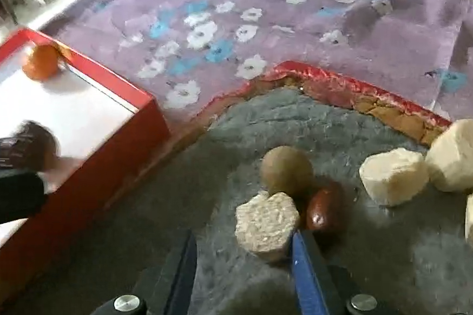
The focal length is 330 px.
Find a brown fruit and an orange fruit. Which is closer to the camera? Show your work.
Brown fruit: at (287, 170), depth ≈ 13.5 cm
Orange fruit: at (43, 59), depth ≈ 23.3 cm
Compare the depths: 13.5 < 23.3
Closer: brown fruit
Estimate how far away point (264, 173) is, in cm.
13.9
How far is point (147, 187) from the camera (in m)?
0.16
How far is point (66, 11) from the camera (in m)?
0.33
